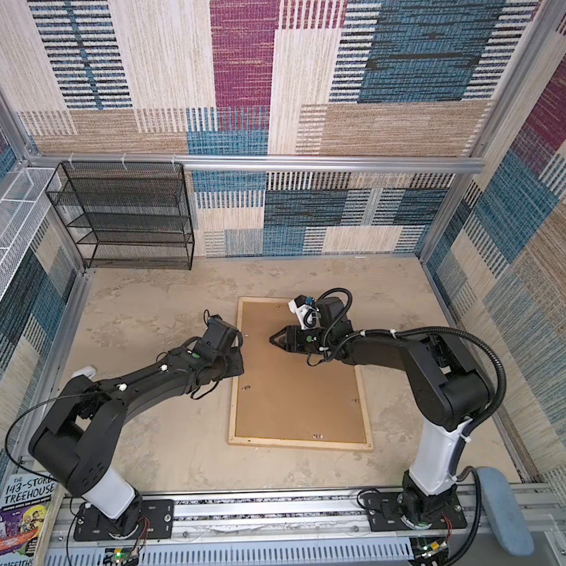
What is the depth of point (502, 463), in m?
0.825
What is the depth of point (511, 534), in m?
0.700
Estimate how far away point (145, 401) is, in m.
0.544
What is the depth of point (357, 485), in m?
0.794
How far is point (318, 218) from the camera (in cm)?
115.7
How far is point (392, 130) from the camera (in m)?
0.935
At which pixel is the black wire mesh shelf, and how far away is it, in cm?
(117, 215), 112.5 cm
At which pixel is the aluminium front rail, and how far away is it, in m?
(517, 527), 0.709 m
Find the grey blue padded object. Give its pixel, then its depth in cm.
(507, 520), 71.6 cm
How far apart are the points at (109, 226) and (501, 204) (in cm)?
111.1
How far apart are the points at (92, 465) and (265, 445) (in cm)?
48.0
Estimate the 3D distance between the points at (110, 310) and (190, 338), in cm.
48.6
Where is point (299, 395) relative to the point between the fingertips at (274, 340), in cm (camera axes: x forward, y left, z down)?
-6.9, -5.8, 13.0
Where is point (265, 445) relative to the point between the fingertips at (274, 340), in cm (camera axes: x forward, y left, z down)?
-13.1, 3.4, 22.9
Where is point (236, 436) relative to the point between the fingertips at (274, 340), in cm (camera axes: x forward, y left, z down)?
-13.2, 10.1, 21.0
